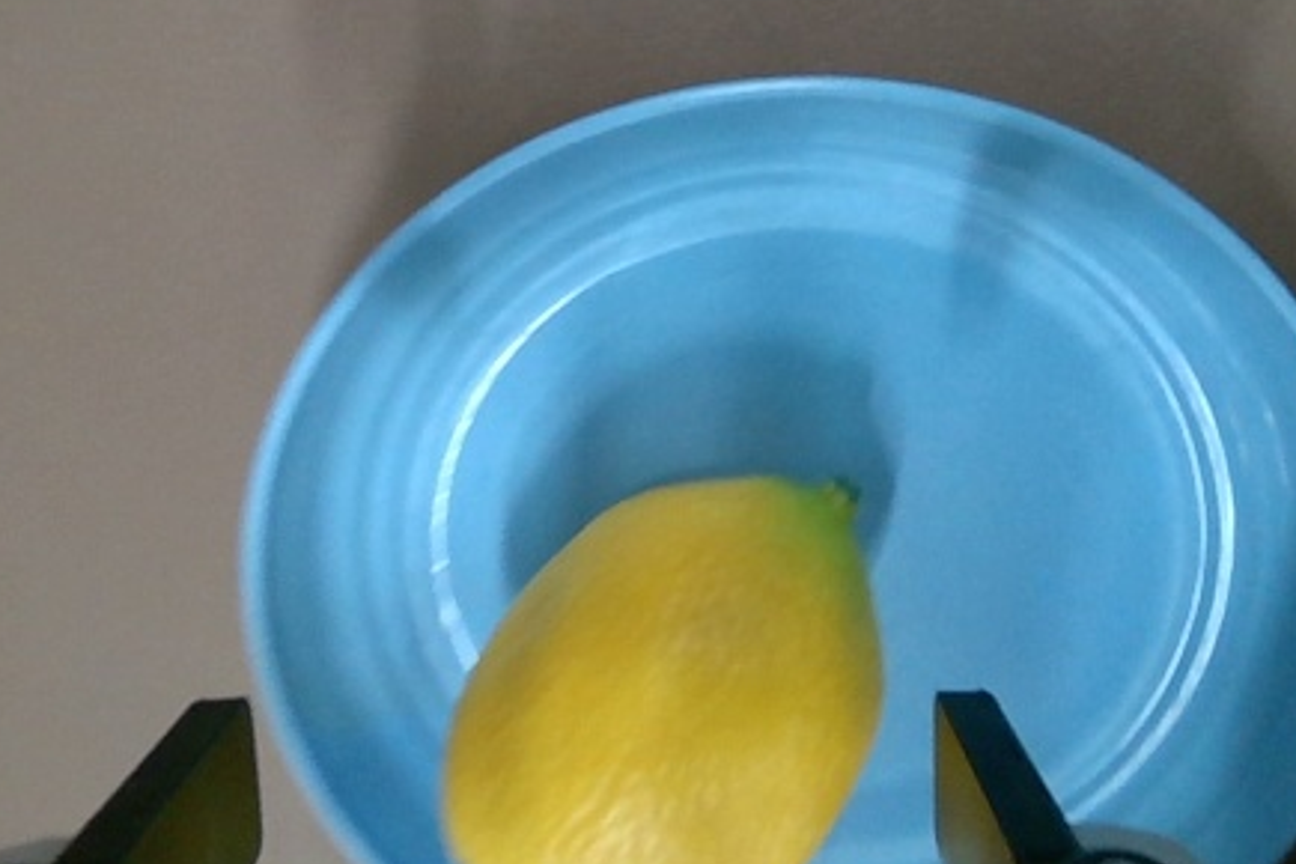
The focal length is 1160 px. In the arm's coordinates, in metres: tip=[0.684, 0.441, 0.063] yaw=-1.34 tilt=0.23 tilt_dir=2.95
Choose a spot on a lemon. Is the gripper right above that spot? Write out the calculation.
Lemon: pixel (668, 722)
Spot straight below the gripper: (598, 710)
Offset right in the picture ≈ 0.011 m
Offset up in the picture ≈ 0.002 m
Picture right, in the arm's axes = (cos(yaw), sin(yaw)) = (cos(-1.34), sin(-1.34)) = (0.229, -0.973)
Picture up, in the arm's axes = (-sin(yaw), cos(yaw)) = (0.973, 0.229)
Move = offset right × picture right + offset up × picture up = 0.011 × (0.229, -0.973) + 0.002 × (0.973, 0.229) = (0.004, -0.010) m
Target = tip + move = (0.684, 0.441) + (0.004, -0.010) = (0.688, 0.431) m
Length of the move = √(0.004² + (-0.010)²) = 0.011 m
Lined up (within 0.02 m)? 0.011 < 0.02, so yes
